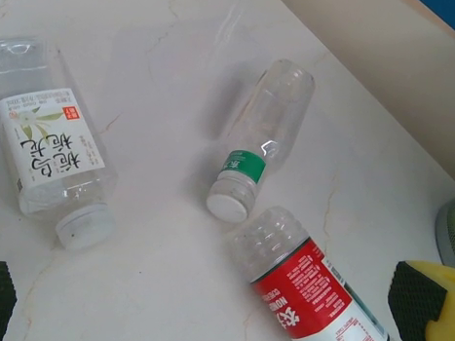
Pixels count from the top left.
Would it be wrong to say the red-labelled bottle at (309, 296) is in the right half of the picture?
Answer: no
Suppose a hand passes sideways just in front of the lens, blocking the green-banded bottle at (264, 136) earlier than the white-labelled bottle at (52, 143). From which side, right or left, did it enter?
Answer: right
To push the green-banded bottle at (264, 136) toward the white-labelled bottle at (52, 143), which side of the green-banded bottle at (264, 136) does my hand go on, left or right, from the camera's view?
Answer: right
In pixel coordinates where y counts downward from the top row, which of the red-labelled bottle at (309, 296) or the white-labelled bottle at (52, 143) has the smaller y value?
Answer: the white-labelled bottle
If the photo is rotated 90 degrees clockwise, which ends up farther right: the red-labelled bottle at (309, 296) or the white-labelled bottle at (52, 143)?
Answer: the white-labelled bottle
